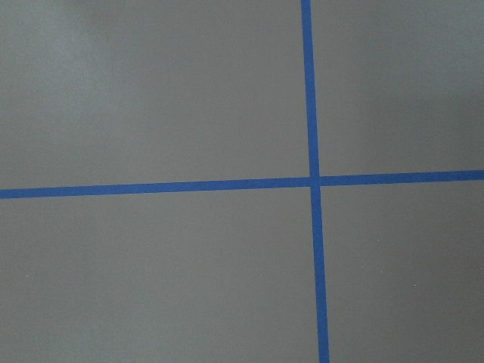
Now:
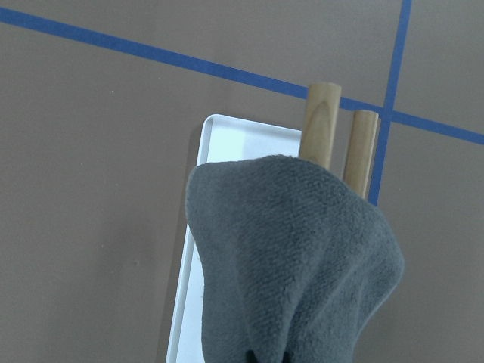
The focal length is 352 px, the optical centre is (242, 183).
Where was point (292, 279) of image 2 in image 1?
out of view
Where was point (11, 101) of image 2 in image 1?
[420, 235]
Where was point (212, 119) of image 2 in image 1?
out of view
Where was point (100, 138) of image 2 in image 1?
out of view
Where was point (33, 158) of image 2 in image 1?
[444, 272]
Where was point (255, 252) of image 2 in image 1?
out of view
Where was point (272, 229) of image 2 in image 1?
out of view
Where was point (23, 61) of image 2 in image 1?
[420, 206]
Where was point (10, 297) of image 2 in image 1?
out of view
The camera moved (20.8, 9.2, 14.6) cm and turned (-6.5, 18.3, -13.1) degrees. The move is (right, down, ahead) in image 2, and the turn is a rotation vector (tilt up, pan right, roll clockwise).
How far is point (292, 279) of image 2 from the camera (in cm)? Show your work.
In image 1: out of view, so can't triangulate
Depth by eye ≈ 10.8 cm
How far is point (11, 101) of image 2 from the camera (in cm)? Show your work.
In image 1: (420, 235)
Lens distortion: small
With the camera's turn undone = (420, 235) rotated by (6.5, -18.3, 13.1) degrees = (284, 215)
Parallax in x = 284 - 11 = 273 px
Pixels from centre = 284 - 242 = 42 px
Depth = (focal length × move right - pixels from centre × move ahead) / parallax = (352 × 20.8 - 42 × 14.6) / 273 = (7321.6 - 613.2) / 273 = 6708.4 / 273 = 24.6 cm
